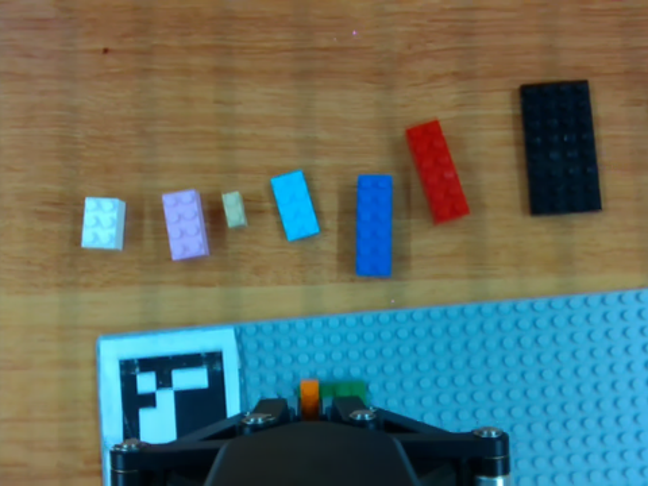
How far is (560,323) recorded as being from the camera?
28.5cm

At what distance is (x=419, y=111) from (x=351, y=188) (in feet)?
0.17

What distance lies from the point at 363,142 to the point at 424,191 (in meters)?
0.04

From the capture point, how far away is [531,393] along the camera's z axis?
283 millimetres

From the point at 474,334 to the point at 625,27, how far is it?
0.17m

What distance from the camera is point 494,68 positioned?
30.2 cm

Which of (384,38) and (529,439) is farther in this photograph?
(384,38)

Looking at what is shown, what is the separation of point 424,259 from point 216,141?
11.8 cm

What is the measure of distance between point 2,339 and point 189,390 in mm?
98

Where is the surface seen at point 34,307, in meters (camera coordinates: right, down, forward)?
(-0.143, 0.032, 0.300)

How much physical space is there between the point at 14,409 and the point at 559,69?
31.3 cm

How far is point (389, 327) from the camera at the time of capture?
0.953ft

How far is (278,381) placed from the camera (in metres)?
0.29

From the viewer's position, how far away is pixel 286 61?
1.006 ft

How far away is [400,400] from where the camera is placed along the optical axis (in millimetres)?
287

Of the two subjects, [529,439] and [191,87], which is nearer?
[529,439]

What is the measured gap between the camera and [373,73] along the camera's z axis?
0.998 ft

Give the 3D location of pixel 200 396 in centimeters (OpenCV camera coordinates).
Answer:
(-5.9, 7.3, 28.8)

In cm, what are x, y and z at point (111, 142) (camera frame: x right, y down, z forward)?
(-10.7, -5.1, 30.7)

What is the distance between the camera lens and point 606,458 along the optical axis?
0.917 ft

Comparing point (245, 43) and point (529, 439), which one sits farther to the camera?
point (245, 43)
